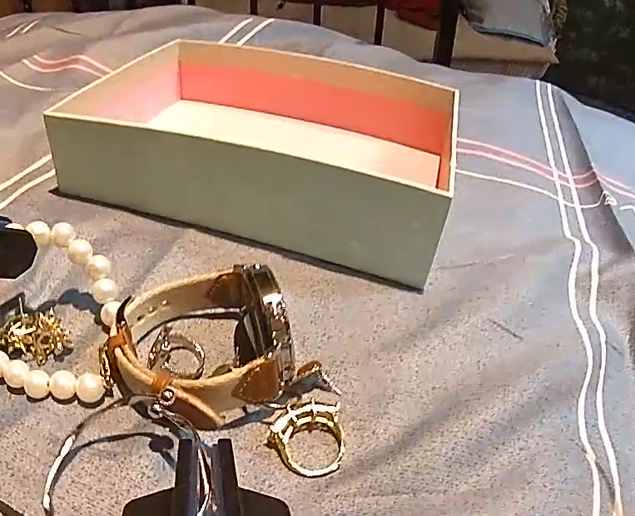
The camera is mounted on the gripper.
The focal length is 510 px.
Query: the depth at pixel 142,309?
Result: Maybe 17.4 cm.
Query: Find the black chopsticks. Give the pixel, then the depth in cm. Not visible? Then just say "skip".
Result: skip
Query: Between pixel 90,161 and pixel 369,334, which is nearer the lens?
Result: I'd say pixel 369,334.
